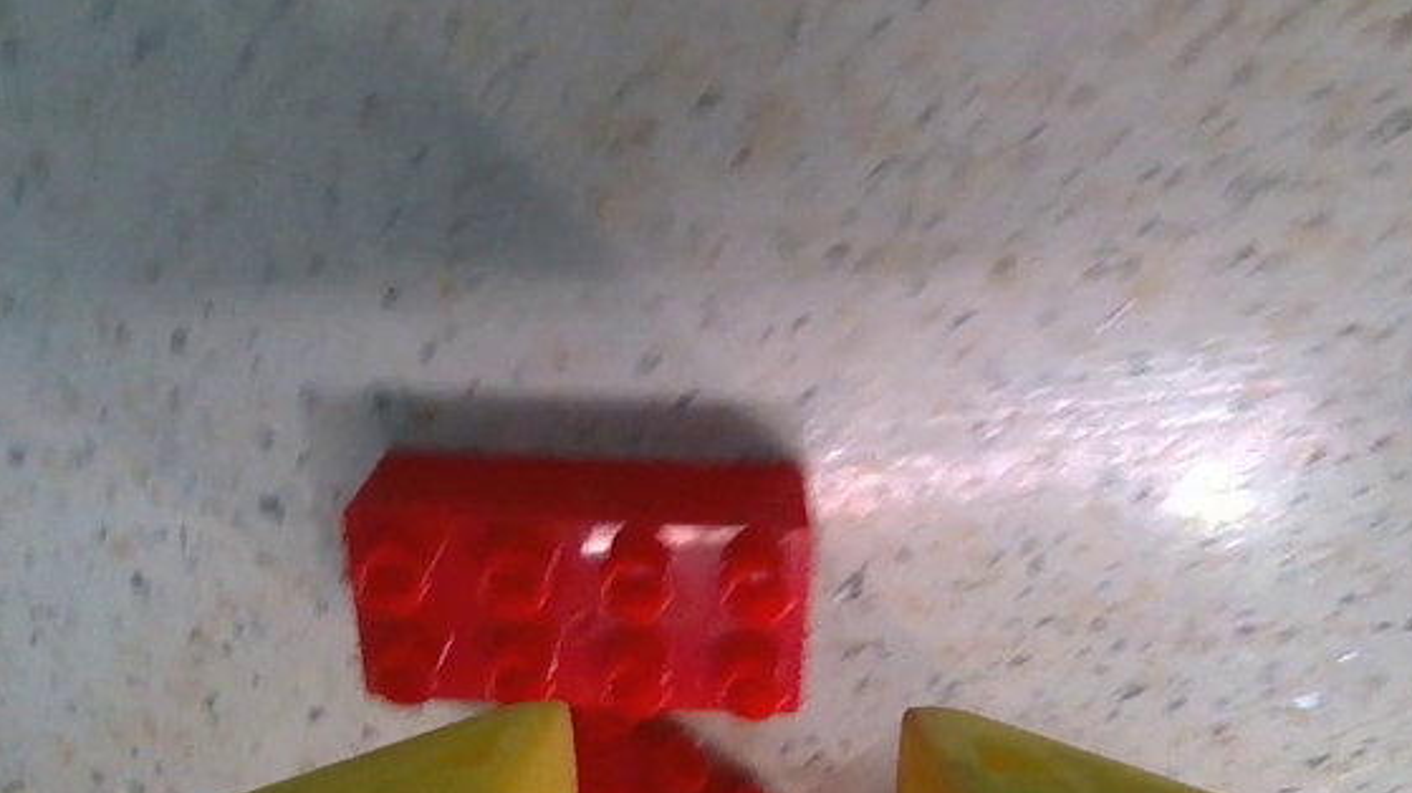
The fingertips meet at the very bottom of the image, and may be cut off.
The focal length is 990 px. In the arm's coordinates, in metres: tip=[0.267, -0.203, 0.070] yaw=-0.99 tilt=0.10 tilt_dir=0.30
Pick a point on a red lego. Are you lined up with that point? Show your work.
Red lego: pixel (622, 587)
Spot straight below the gripper: (726, 543)
Offset right in the image ~ -0.014 m
Offset up in the image ~ -0.005 m
Image right, in the arm's axes = (cos(yaw), sin(yaw)) = (cos(-0.99), sin(-0.99)) = (0.549, -0.836)
Image up, in the arm's axes = (-sin(yaw), cos(yaw)) = (0.836, 0.549)
Move = offset right * image right + offset up * image up = -0.014 * (0.549, -0.836) + (-0.005) * (0.836, 0.549) = (-0.012, 0.009) m
Goal = tip + move = (0.267, -0.203) + (-0.012, 0.009) = (0.255, -0.194) m
Length of the move = sqrt((-0.012)**2 + 0.009**2) = 0.015 m
Lined up (within 0.02 m)? 0.015 < 0.02, so yes
